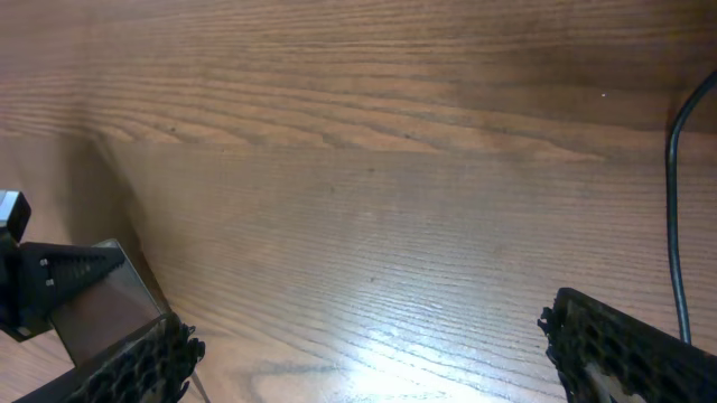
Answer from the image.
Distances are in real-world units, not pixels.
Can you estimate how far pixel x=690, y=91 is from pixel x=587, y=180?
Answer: 78 millimetres
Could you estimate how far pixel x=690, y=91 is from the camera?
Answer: 223 millimetres
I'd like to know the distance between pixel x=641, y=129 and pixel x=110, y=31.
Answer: 541 millimetres
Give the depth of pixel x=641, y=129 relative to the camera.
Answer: 231 millimetres
